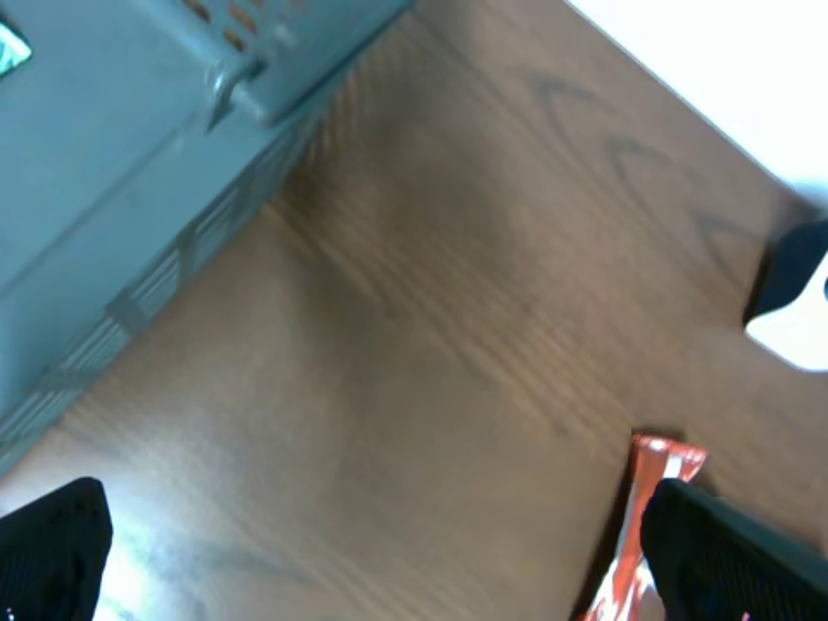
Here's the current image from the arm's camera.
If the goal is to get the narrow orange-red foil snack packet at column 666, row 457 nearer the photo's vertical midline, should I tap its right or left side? Right.
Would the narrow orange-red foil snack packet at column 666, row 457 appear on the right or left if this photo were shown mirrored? Left.
